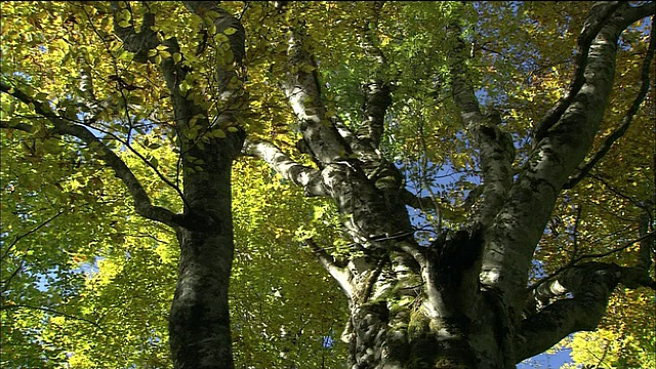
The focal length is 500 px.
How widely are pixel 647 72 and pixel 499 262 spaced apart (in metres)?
2.94

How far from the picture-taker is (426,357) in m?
3.65

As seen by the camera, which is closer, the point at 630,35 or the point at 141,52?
the point at 141,52

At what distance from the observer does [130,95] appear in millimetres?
4148

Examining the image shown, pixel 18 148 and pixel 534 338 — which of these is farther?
pixel 18 148

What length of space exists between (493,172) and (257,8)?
3984 millimetres

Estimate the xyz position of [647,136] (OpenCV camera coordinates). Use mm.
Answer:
(6146, -917, 9539)

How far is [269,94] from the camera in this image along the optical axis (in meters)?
8.52

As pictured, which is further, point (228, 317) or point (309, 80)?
point (309, 80)

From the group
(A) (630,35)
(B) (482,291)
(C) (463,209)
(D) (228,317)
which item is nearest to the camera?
(D) (228,317)

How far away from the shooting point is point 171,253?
35.4ft

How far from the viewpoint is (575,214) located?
357 inches

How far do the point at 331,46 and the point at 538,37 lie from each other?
4.73 meters

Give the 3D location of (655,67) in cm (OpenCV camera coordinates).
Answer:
(629, -226, 952)

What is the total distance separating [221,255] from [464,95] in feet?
15.1

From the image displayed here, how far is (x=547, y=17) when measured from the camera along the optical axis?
10086 mm

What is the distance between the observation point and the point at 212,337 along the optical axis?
3.08m

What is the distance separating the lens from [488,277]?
4426 millimetres

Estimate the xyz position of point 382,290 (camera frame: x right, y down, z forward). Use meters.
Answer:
(0.51, 0.98, 4.57)

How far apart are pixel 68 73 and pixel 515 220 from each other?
6.18 metres

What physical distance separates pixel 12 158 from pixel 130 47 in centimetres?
512

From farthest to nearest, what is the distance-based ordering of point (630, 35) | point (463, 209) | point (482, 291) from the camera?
point (630, 35) > point (463, 209) > point (482, 291)

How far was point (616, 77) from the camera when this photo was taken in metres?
9.64
